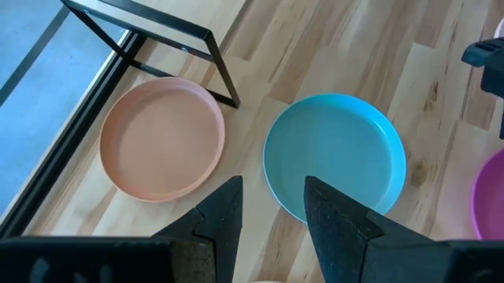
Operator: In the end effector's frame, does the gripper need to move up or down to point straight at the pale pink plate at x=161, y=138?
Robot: Down
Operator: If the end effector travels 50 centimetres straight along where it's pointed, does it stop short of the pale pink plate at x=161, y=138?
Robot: No
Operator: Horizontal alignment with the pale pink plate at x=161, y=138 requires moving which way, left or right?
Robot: Left
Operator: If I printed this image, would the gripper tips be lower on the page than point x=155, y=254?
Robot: No
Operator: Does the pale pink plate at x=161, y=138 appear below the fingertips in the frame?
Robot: No
